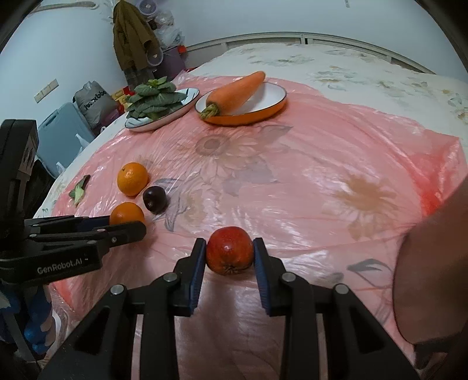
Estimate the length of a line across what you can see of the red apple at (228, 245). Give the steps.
Physical size: about 3.0 cm
Edge pixels: (226, 227), (232, 274)
Size in the image = sqrt((232 - 226)^2 + (274 - 227)^2) = 47 px
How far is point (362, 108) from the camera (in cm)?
22.1
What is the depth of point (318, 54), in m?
0.554
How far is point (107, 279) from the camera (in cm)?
14.8
